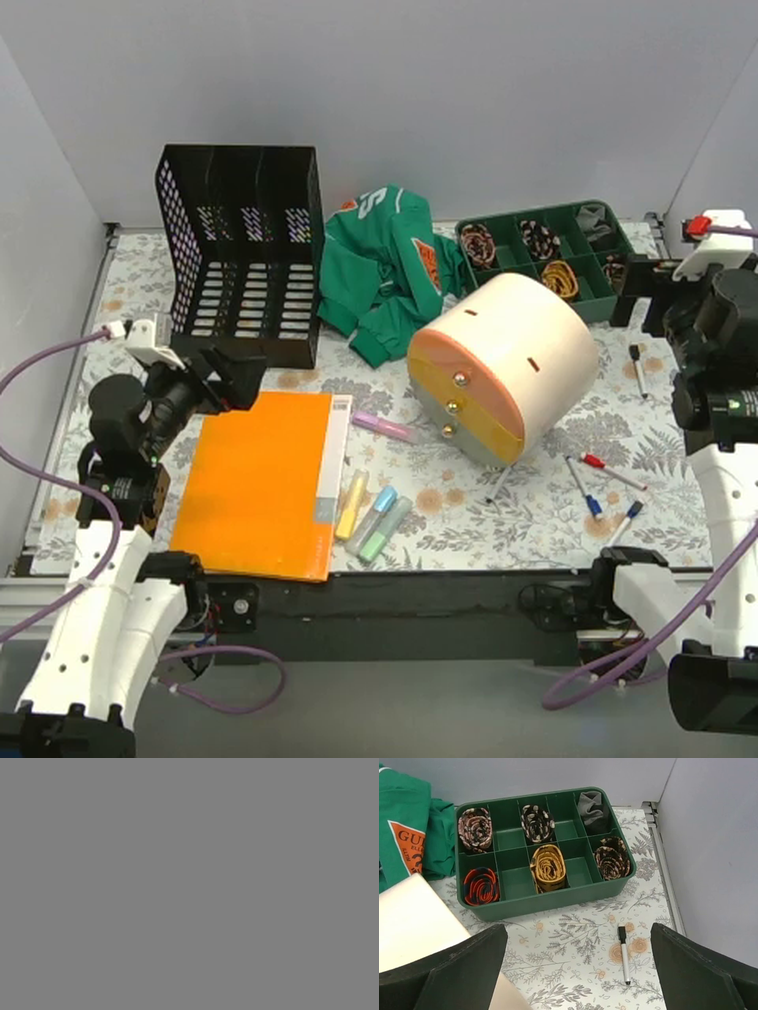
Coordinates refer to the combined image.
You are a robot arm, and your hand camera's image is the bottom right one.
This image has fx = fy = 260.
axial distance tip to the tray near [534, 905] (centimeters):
20.5
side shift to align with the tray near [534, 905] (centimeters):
8.1 left
